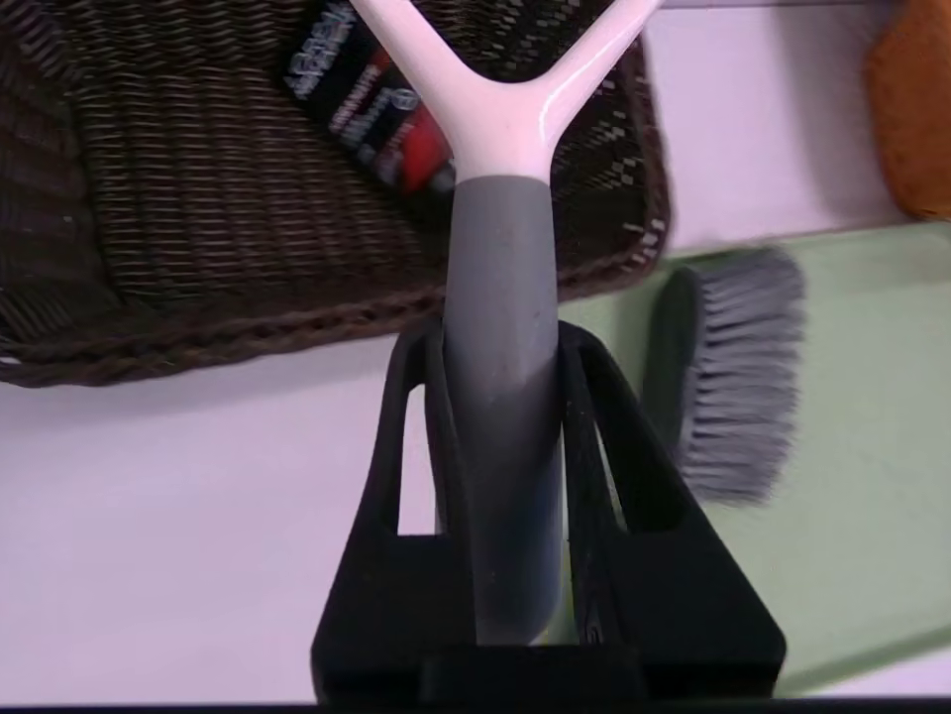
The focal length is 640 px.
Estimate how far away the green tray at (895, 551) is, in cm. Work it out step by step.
Real span: about 26.9 cm
Opposite edges: (809, 238), (911, 654)
Span in pixels = sqrt((911 - 809)^2 + (654 - 238)^2) = 428 px
Distance from the camera = focal length * real span / span in pixels = 640 * 26.9 / 428 = 40.2 cm
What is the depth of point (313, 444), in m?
0.342
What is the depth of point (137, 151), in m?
0.327
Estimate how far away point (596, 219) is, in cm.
31.7
